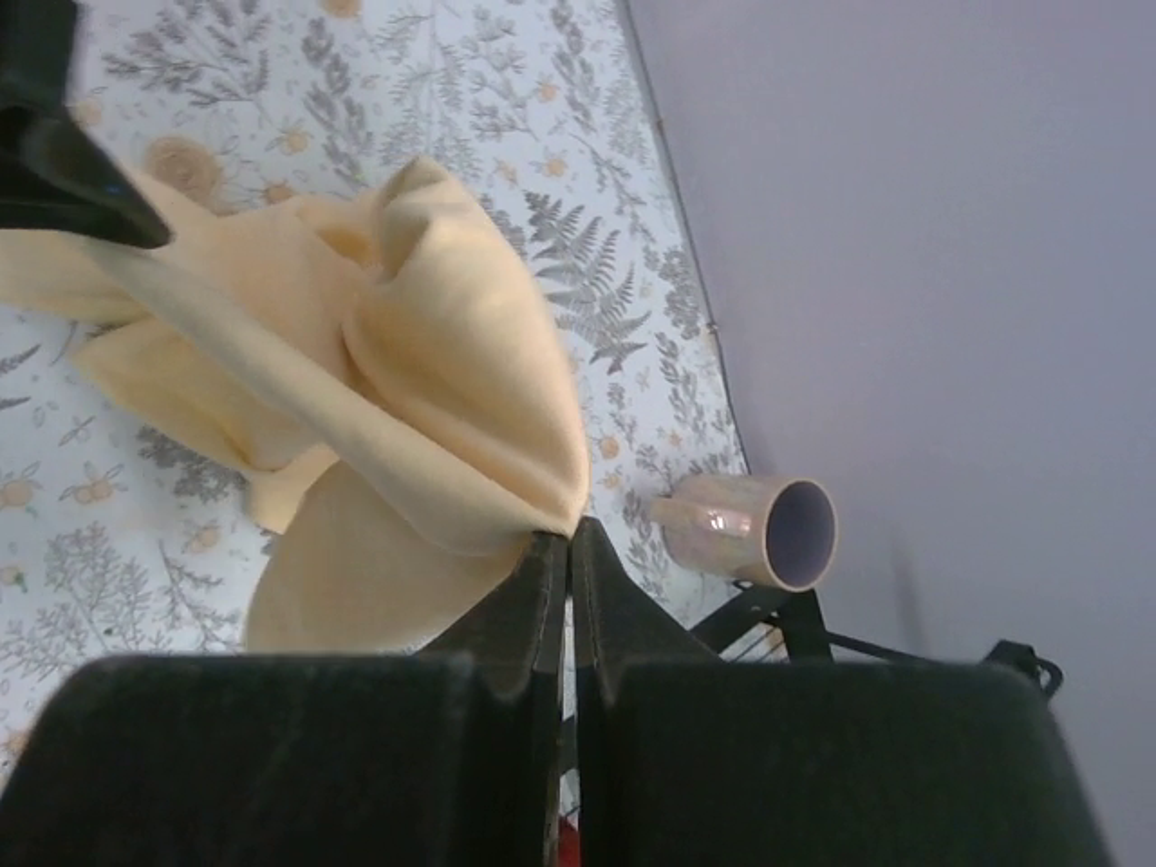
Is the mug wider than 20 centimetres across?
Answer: no
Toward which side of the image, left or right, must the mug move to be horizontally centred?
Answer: left
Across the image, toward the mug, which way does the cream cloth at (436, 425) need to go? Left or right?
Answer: right
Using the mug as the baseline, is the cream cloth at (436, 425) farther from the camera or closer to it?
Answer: closer
